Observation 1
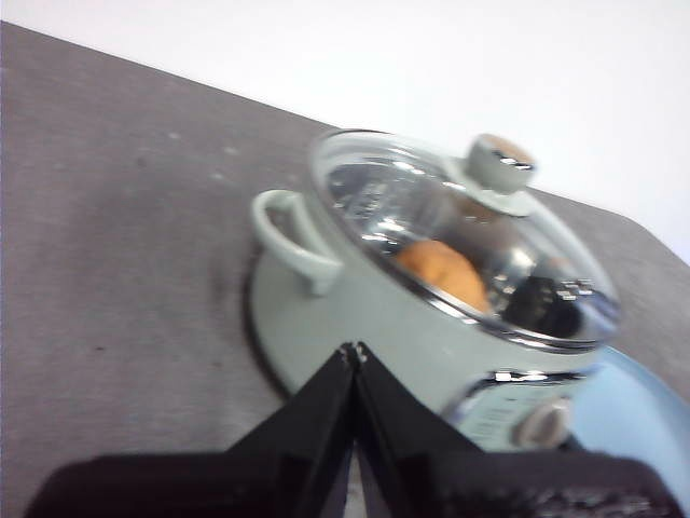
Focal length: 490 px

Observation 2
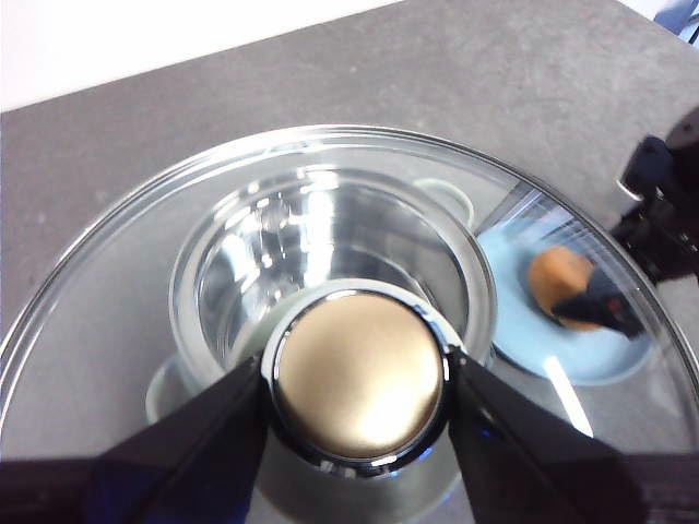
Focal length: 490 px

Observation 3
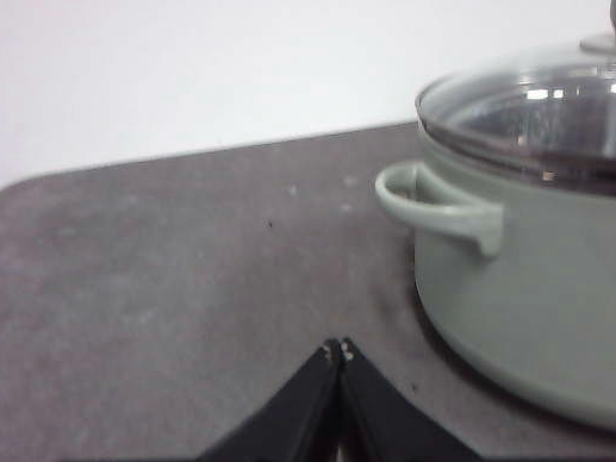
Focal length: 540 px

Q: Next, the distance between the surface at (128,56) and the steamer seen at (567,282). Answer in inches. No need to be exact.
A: 26
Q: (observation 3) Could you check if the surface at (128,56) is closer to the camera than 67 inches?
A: Yes.
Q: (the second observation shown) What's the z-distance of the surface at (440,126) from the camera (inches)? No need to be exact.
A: 27
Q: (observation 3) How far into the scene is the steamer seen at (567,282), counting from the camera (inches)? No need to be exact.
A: 8
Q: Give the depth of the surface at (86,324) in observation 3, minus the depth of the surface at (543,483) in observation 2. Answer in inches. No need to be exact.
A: 13
